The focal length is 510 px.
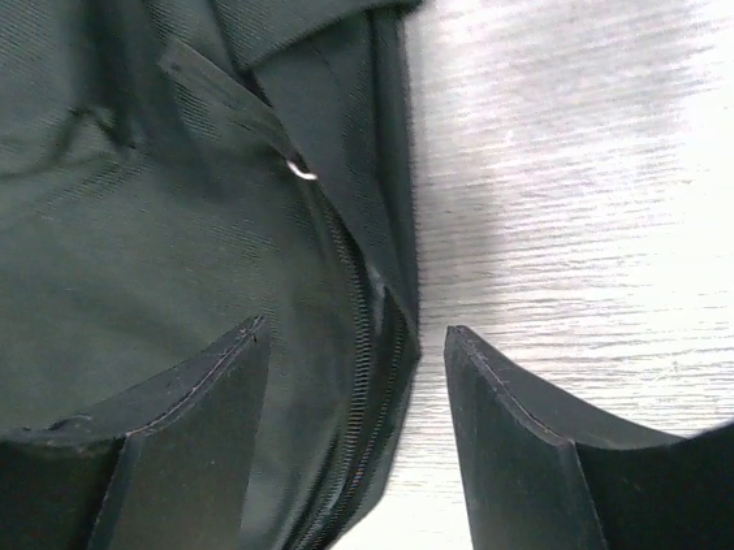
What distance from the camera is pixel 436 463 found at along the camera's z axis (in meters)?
0.21

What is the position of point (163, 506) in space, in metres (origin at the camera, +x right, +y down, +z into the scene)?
(-0.030, 0.034, 0.073)

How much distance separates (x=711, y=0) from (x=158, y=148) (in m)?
0.17

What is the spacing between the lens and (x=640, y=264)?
0.17m

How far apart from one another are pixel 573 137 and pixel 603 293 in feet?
0.17

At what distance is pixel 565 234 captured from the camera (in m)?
0.17

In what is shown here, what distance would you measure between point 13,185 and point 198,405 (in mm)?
137

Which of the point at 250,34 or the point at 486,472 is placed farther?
the point at 250,34

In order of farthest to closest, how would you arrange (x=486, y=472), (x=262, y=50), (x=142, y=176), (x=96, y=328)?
(x=96, y=328) → (x=142, y=176) → (x=262, y=50) → (x=486, y=472)

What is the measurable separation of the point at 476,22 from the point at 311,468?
167 mm

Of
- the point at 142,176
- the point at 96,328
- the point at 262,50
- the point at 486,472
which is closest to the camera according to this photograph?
the point at 486,472

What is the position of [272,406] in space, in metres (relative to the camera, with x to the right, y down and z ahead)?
(-0.036, 0.050, 0.193)

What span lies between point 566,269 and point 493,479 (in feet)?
0.33

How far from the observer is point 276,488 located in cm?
19.8

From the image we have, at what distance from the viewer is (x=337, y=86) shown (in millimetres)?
158

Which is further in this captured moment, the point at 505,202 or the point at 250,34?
the point at 505,202

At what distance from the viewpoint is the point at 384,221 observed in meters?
0.17

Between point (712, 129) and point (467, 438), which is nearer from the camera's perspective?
point (467, 438)

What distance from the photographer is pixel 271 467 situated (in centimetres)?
19.8

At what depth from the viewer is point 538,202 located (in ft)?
0.56

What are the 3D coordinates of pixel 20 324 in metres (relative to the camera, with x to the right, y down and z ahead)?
(-0.143, 0.020, 0.208)

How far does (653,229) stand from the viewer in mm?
164
